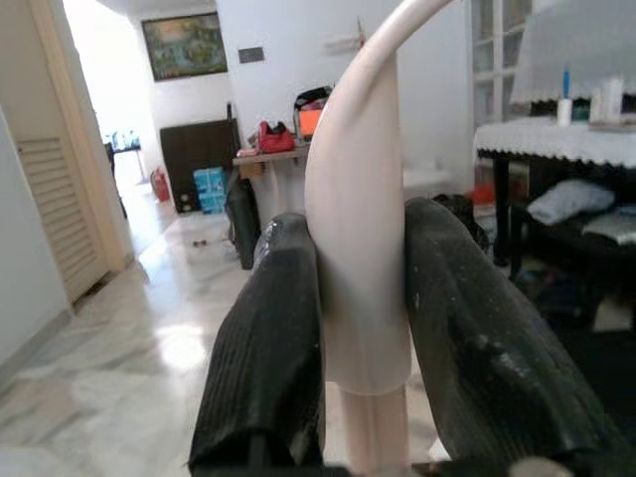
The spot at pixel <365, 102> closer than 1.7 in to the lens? Nope.
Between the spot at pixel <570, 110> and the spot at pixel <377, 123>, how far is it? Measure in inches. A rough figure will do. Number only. 63
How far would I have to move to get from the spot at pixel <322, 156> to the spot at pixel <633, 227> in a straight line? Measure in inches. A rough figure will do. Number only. 50
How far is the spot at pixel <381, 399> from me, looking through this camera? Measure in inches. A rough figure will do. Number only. 4
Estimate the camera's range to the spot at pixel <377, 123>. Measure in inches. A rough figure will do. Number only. 3
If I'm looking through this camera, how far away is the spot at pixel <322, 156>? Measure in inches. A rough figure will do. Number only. 3
